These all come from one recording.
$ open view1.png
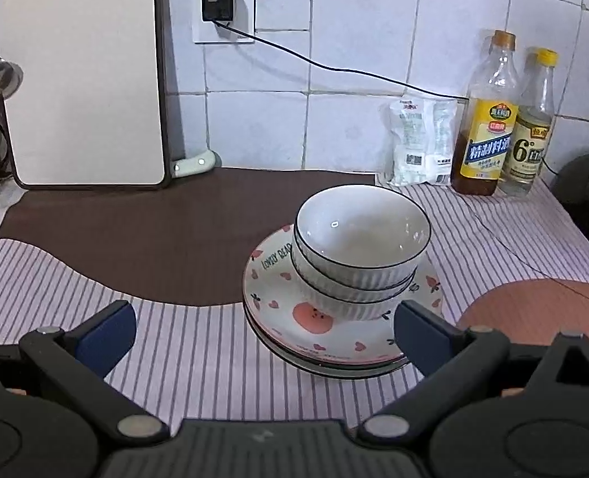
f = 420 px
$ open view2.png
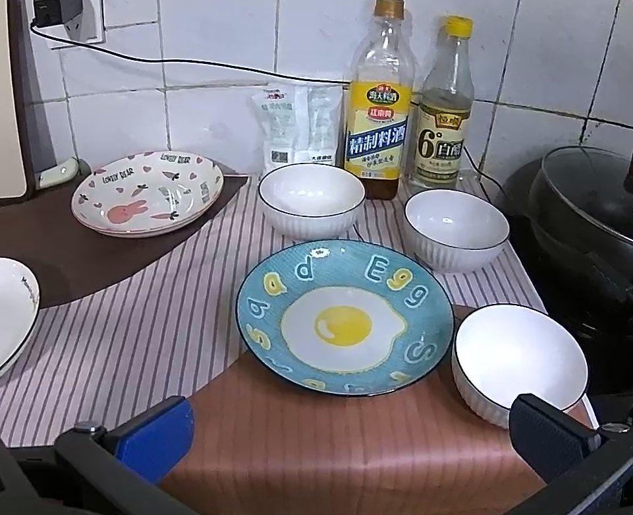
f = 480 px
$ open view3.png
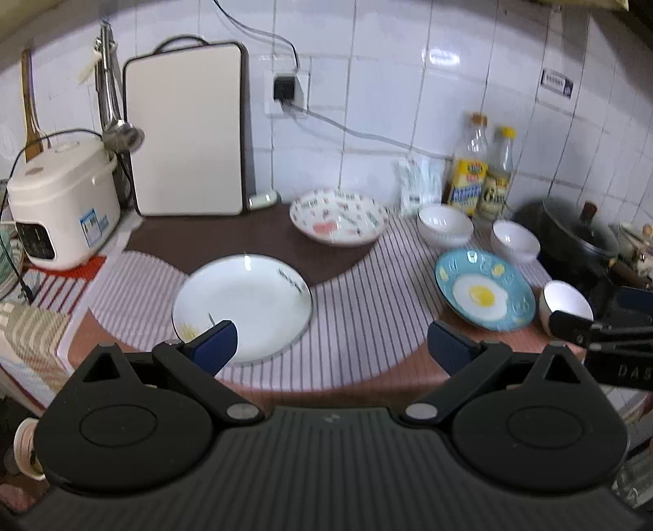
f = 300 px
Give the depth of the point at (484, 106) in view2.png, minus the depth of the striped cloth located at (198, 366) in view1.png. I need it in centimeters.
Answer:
24.4
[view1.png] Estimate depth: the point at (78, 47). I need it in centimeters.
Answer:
47.7
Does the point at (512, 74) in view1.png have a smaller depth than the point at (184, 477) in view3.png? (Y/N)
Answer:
N
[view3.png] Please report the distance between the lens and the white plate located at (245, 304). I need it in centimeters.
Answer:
44.1
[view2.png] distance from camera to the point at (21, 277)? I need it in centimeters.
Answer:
46.1
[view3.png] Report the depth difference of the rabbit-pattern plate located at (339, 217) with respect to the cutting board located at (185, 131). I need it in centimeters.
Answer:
11.5
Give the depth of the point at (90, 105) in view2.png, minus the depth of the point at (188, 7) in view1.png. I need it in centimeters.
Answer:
12.0
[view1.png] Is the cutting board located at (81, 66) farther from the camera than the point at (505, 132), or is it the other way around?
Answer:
point at (505, 132)
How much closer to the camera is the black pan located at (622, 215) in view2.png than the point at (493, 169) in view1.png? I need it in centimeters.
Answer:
15.7
